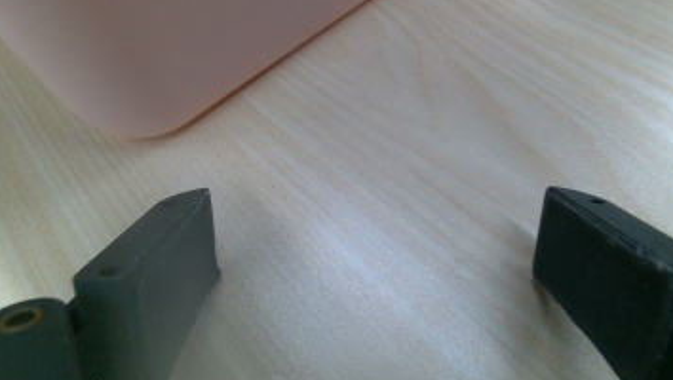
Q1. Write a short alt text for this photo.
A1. Two dark gripper fingers are open above a light wood-grain surface, with part of a pink object at the top left.

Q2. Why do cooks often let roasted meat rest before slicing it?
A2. Resting helps the meat keep more of its juices when it is cut.

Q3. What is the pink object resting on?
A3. A wood-grain surface

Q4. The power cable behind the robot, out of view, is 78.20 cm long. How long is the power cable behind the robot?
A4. The power cable is 78.20 cm long.

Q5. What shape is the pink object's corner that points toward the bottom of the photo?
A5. The corner is smoothly rounded.

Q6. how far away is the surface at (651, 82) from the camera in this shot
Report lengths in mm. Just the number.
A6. 131

